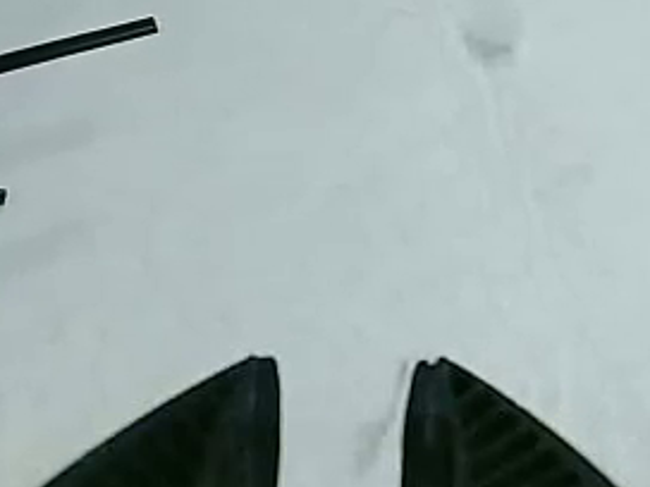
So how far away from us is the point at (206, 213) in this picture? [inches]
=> approx. 13.0 inches
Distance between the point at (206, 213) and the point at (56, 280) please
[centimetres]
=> approx. 4.9 centimetres
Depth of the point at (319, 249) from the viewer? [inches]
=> approx. 12.4 inches
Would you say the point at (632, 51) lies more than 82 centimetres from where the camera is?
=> no
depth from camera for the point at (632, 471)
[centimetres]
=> approx. 25.8 centimetres
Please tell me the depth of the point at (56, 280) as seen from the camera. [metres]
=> approx. 0.319 metres
